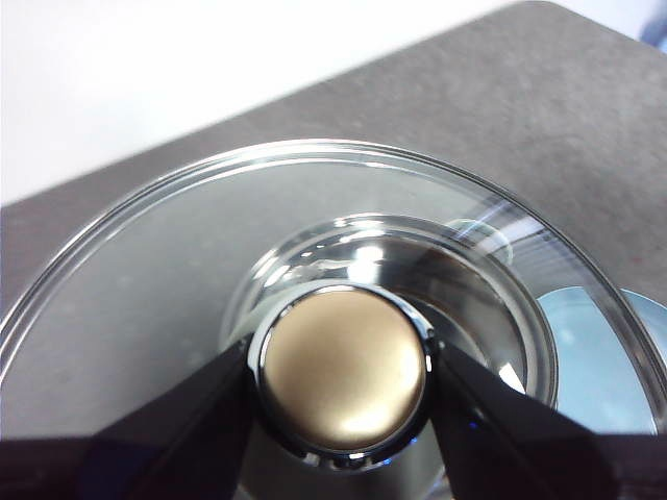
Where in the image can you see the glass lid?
(156, 260)

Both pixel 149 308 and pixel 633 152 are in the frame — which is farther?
pixel 633 152

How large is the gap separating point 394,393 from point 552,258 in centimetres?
10.1

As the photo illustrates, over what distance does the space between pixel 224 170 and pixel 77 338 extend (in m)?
0.374

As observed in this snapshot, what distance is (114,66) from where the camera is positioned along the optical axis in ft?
1.923

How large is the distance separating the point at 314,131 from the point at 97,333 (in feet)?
1.332

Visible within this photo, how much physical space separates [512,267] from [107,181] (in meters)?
0.607

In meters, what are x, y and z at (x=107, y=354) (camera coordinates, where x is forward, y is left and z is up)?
(0.471, 0.231, -0.103)

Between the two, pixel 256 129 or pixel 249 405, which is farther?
pixel 256 129

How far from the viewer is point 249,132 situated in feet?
2.293

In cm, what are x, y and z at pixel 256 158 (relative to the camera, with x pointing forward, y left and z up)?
(18.2, 3.2, 3.5)

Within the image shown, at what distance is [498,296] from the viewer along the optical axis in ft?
0.575

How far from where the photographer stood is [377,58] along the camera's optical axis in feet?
2.710

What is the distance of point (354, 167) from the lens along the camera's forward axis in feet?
0.616

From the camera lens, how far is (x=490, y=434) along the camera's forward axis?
0.084 metres

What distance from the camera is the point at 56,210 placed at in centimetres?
60.8

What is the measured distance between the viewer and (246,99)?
0.735 m
